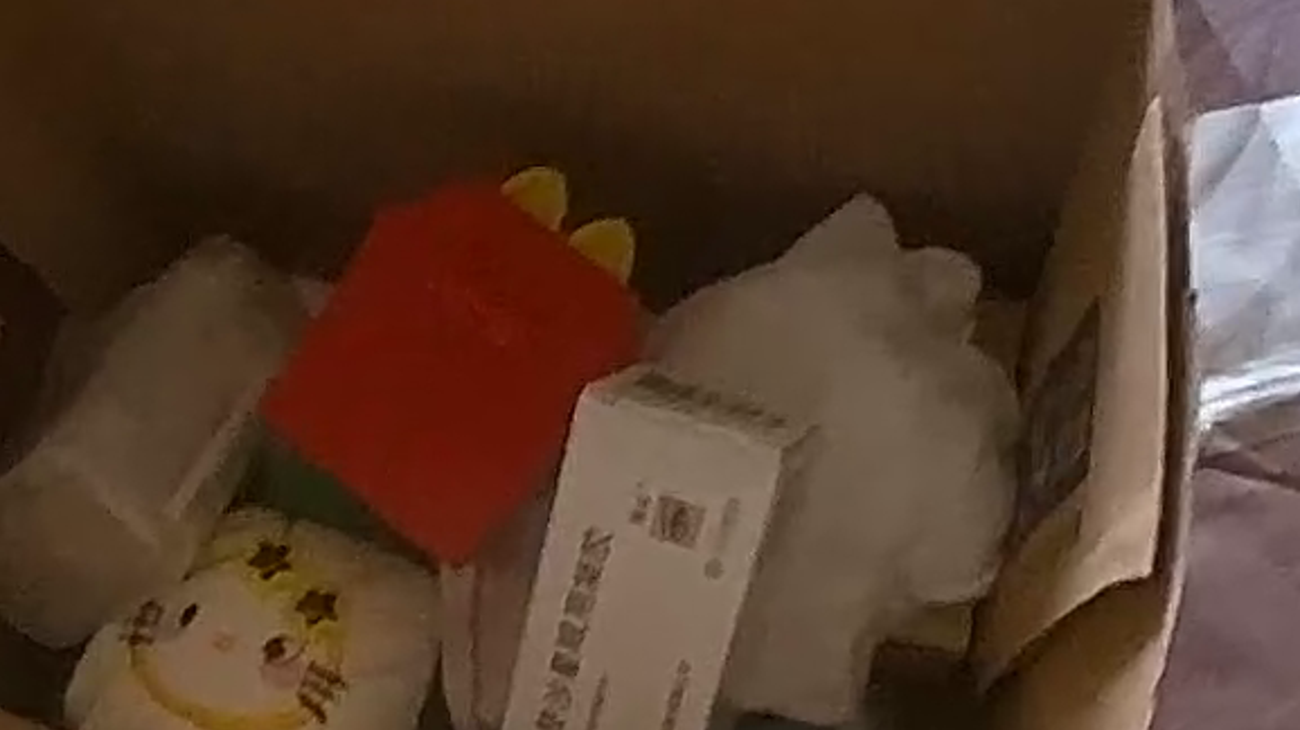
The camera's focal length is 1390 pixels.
Operator: How much jaw opening does the red carton require?
Robot: Close to 2.0 inches.
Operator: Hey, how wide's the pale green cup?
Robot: I don't see any pale green cup in this image.
